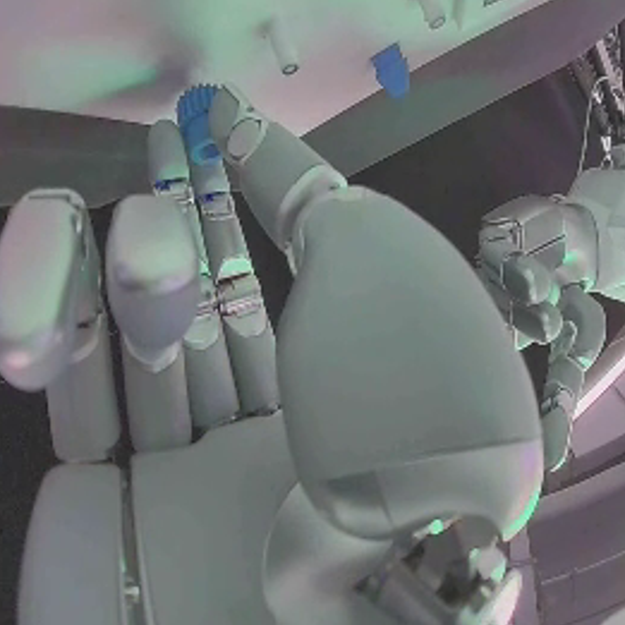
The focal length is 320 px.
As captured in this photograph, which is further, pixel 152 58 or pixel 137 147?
pixel 137 147

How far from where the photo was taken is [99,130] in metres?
0.126

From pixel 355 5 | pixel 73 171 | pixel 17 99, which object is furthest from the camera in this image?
pixel 73 171

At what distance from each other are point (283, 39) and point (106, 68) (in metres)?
0.070

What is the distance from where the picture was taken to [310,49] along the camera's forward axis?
13.6 centimetres

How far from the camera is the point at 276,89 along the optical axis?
164 millimetres

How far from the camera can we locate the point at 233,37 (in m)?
0.105

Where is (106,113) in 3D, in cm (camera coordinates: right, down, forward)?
(-9.0, -6.5, 11.0)

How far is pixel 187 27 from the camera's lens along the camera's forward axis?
88 millimetres

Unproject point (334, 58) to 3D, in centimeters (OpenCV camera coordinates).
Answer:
(1.3, -11.3, 15.6)

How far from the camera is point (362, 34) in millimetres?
141

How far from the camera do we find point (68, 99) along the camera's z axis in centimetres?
8.9

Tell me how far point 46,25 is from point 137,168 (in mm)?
134

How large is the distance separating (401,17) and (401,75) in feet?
0.103

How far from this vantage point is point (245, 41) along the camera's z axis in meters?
0.110

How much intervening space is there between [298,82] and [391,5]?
6.6 centimetres

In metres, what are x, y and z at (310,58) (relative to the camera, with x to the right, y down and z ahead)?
(0.000, -0.105, 0.145)

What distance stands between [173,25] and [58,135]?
8.0 centimetres

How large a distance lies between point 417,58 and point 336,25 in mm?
109

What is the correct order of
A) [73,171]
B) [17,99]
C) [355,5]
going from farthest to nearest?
[73,171]
[355,5]
[17,99]

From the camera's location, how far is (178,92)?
4.83 inches

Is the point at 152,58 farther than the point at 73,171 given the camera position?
No
